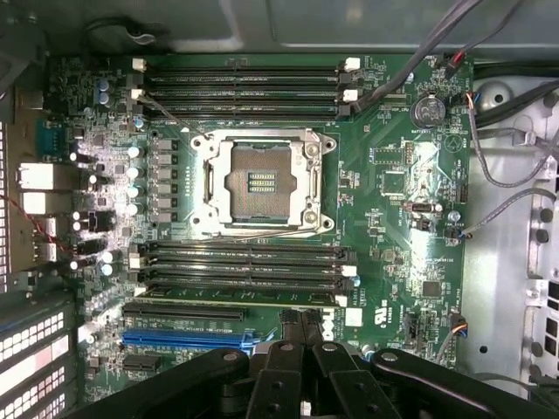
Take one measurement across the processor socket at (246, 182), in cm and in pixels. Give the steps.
True span ≈ 8.2 cm
Edge pixels: (205, 182), (321, 183)
Span in the image = √((321 - 205)² + (183 - 182)²) = 116 px
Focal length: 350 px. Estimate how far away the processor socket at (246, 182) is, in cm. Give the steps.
Depth = focal length × true span / span in the image = 350 × 8.2 / 116 = 24.7 cm
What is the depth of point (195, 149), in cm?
24.9
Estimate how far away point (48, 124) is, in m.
0.251
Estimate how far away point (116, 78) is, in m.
0.251
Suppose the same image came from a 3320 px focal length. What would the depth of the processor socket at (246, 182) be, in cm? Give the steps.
Depth = focal length × true span / span in the image = 3320 × 8.2 / 116 = 234.7 cm
